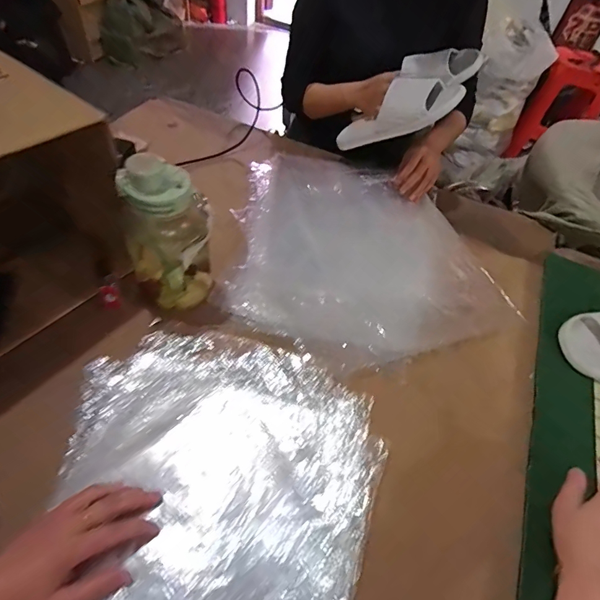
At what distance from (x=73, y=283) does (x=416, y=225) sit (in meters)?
0.590

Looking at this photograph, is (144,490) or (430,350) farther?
(430,350)

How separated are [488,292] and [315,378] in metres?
0.363

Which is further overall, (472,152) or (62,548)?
(472,152)

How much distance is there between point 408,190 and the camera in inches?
31.04

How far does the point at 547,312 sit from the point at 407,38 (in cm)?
64.2

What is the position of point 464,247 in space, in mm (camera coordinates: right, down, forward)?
(309, -98, 736)

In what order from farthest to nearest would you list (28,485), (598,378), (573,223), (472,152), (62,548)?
(472,152), (573,223), (598,378), (28,485), (62,548)

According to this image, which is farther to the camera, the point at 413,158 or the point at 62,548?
the point at 413,158

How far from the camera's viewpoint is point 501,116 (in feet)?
6.692

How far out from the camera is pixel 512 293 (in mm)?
683

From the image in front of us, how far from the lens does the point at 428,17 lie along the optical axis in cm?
81.8

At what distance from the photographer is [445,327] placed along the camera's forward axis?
614 millimetres

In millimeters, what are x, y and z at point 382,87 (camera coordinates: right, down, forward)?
(156, -399, 736)

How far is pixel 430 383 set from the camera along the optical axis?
1.818 feet

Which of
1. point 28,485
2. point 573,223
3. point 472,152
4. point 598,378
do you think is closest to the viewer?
point 28,485

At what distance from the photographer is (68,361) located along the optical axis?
0.500m

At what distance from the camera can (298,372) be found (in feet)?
1.711

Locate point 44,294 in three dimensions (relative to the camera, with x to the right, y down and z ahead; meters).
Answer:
(-0.353, -0.008, 0.539)

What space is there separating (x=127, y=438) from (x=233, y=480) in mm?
130

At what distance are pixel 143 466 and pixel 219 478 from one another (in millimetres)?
86

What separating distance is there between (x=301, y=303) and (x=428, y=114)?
424mm

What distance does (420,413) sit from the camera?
0.522m
